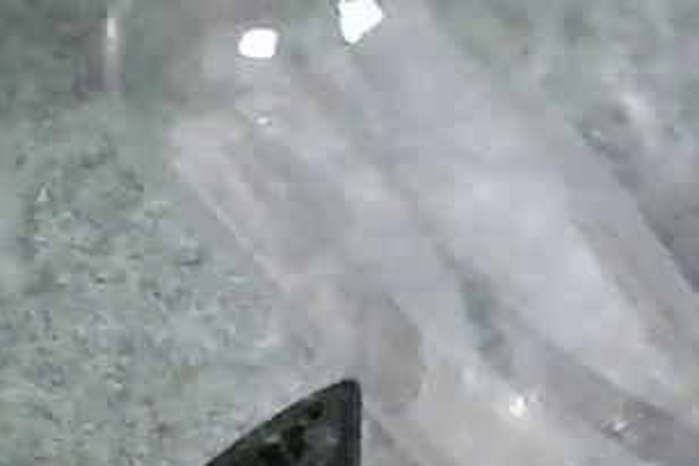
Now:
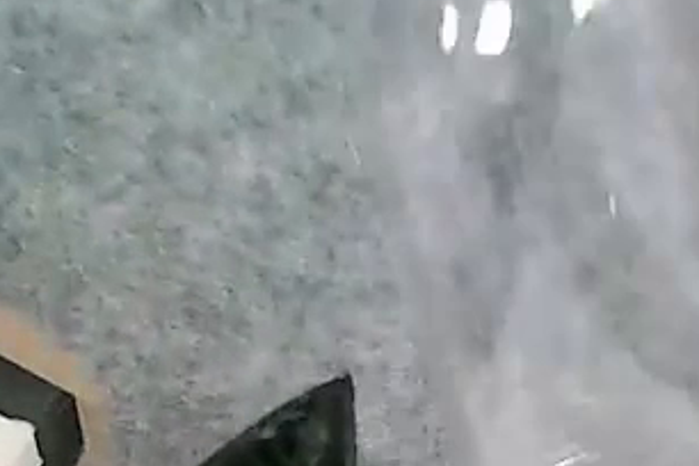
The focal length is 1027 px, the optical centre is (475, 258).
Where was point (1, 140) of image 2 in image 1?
[70, 441]
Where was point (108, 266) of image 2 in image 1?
out of view
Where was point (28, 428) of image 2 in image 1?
out of view
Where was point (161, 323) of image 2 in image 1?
out of view
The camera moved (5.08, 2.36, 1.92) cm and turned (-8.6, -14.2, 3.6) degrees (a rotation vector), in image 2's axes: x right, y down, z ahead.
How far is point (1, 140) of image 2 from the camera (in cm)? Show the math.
In image 1: (70, 441)
Lens distortion: small
Corrected for the turn = (70, 441) rotated by (8.6, 14.2, -3.6) degrees = (354, 293)
Shift in x = 354 - 1 = 353 px
Pixels from centre = 354 - 475 = -121 px
Depth = (focal length * move right - pixels from centre * move ahead) / shift = (1027 * 5.08 - (-121) * 1.92) / 353 = (5217.16 - (-232.32)) / 353 = 5449.48 / 353 = 15.4 cm
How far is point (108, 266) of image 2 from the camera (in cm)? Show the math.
In image 1: out of view, so can't triangulate
Depth: about 16.4 cm
